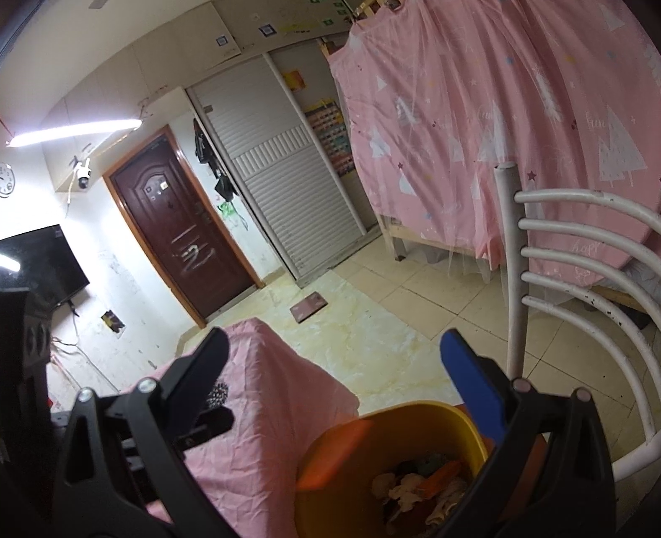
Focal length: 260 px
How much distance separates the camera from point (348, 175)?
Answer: 7.1 feet
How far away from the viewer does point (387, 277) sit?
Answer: 5.7 feet
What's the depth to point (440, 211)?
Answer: 3.9 feet
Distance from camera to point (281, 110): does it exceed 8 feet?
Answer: No
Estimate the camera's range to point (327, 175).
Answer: 6.8 feet
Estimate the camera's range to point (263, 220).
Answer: 6.5 feet
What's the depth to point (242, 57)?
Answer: 4.9 feet
